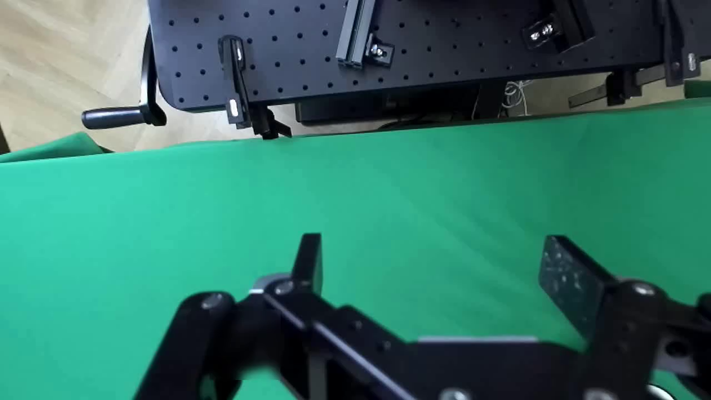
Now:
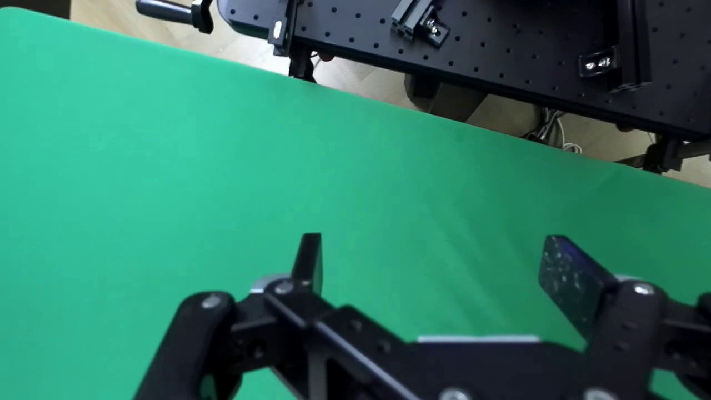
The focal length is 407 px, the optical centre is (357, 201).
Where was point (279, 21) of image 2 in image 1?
[232, 99]
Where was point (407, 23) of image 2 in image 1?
[354, 57]
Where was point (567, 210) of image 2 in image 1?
[555, 175]
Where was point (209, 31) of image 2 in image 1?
[164, 123]
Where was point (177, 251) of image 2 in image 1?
hidden
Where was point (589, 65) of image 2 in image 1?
[533, 36]
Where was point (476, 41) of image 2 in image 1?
[422, 48]
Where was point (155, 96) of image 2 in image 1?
[141, 205]
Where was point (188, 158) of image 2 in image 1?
[197, 251]
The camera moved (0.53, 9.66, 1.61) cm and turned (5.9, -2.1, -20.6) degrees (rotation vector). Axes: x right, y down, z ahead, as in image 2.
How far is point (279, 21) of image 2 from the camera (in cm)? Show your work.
Match in image 1: (232, 99)
Lens distortion: small
With the camera's turn undone = (232, 99) rotated by (-5.9, 2.1, 20.6) degrees = (286, 109)
Disparity in y = 109 − 21 = 88 px
Pixels from centre = 109 − 201 = -92 px
Depth = (focal length × move down − pixels from centre × move ahead) ÷ disparity = (407 × 9.66 − (-92) × 1.61) ÷ 88 = (3931.62 − (-148.12)) ÷ 88 = 4079.74 ÷ 88 = 46.4 cm
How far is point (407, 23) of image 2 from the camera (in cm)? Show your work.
Match in image 1: (354, 57)
Lens distortion: small
With the camera's turn undone = (354, 57) rotated by (-5.9, 2.1, 20.6) degrees = (411, 112)
Disparity in y = 112 − 23 = 89 px
Pixels from centre = 112 − 201 = -89 px
Depth = (focal length × move down − pixels from centre × move ahead) ÷ disparity = (407 × 9.66 − (-89) × 1.61) ÷ 89 = (3931.62 − (-143.29)) ÷ 89 = 4074.91 ÷ 89 = 45.8 cm
